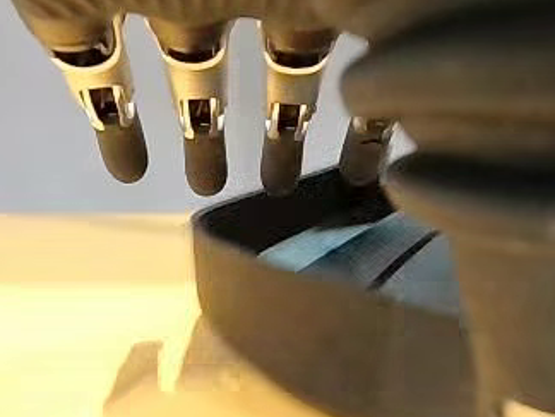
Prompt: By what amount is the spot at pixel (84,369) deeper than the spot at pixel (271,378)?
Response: about 3.5 cm

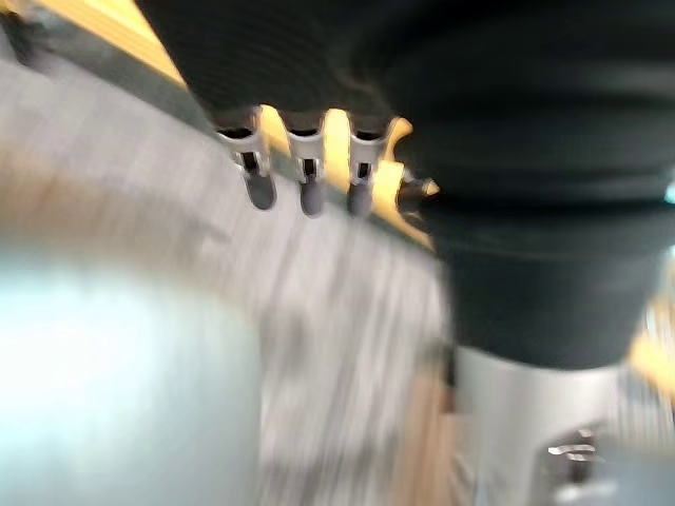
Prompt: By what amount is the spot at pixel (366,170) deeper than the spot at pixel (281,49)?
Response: about 6.8 cm

